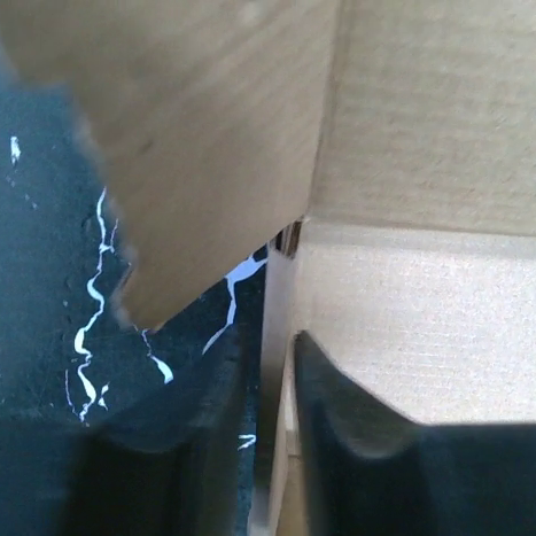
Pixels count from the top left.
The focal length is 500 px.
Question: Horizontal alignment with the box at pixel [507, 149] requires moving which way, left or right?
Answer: right

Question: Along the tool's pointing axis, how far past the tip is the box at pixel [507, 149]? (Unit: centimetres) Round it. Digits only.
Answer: 4

